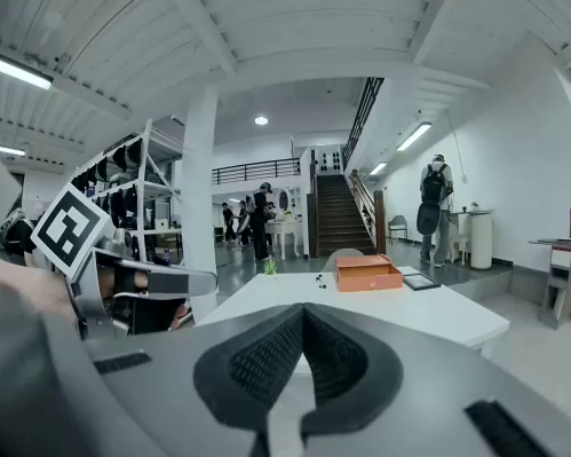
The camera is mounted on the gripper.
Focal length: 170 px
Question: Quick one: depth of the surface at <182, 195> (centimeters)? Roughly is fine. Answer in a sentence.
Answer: From the lens, the surface at <182, 195> is about 169 centimeters away.

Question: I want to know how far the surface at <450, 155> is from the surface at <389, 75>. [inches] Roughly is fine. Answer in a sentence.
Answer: The estimated distance from the surface at <389, 75> to the surface at <450, 155> is 74 inches.

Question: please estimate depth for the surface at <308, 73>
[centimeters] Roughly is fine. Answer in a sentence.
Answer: The surface at <308, 73> is at a depth of 151 centimeters.

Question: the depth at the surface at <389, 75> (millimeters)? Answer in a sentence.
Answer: In this image, the depth of the surface at <389, 75> is roughly 1326 millimeters.

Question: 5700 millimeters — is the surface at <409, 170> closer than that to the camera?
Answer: Yes.

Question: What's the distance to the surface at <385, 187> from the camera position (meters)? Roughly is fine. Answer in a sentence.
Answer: The distance between the lens and the surface at <385, 187> is 4.73 meters.

